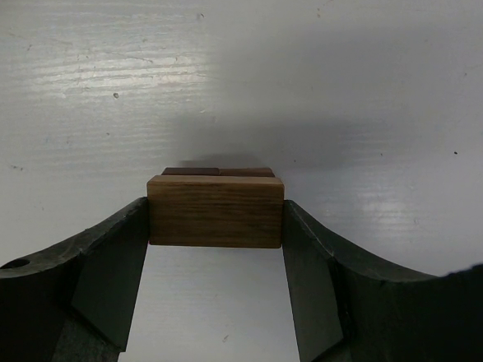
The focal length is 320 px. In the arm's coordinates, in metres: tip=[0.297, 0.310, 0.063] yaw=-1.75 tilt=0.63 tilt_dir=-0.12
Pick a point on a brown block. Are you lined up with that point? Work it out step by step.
Brown block: pixel (215, 211)
Going straight down, the gripper lands at: (215, 207)
Offset right in the picture ≈ 0.001 m
Offset up in the picture ≈ 0.002 m
Picture right, in the arm's axes = (cos(yaw), sin(yaw)) = (cos(-1.75), sin(-1.75)) = (-0.178, -0.984)
Picture up, in the arm's axes = (-sin(yaw), cos(yaw)) = (0.984, -0.178)
Move = offset right × picture right + offset up × picture up = 0.001 × (-0.178, -0.984) + 0.002 × (0.984, -0.178) = (0.002, -0.001) m
Goal = tip + move = (0.297, 0.310) + (0.002, -0.001) = (0.299, 0.309) m
Distance to move = √(0.002² + (-0.001)²) = 0.002 m
Lined up (within 0.02 m)? 0.002 < 0.02, so yes
